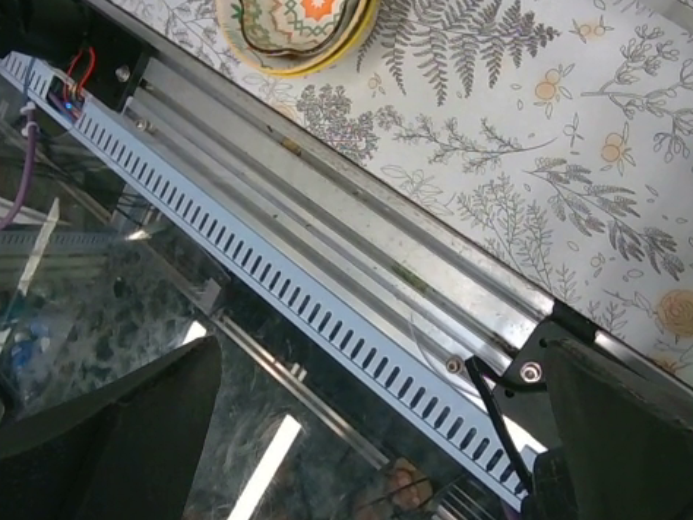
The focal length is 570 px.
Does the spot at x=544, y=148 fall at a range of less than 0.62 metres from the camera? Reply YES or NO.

YES

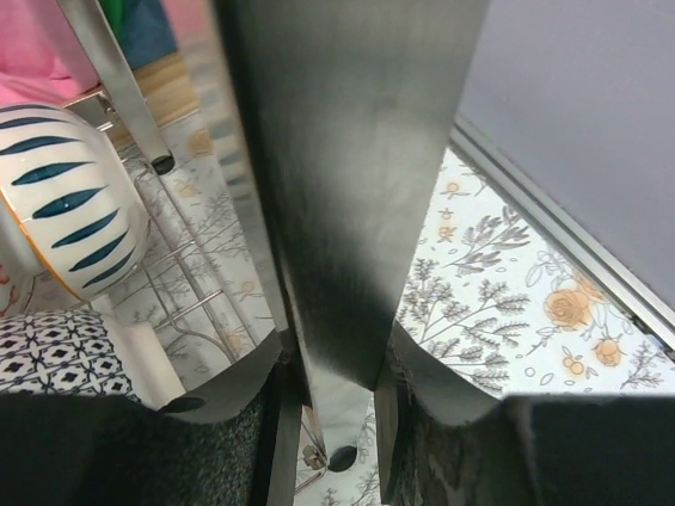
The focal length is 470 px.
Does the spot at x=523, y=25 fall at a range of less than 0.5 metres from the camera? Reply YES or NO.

YES

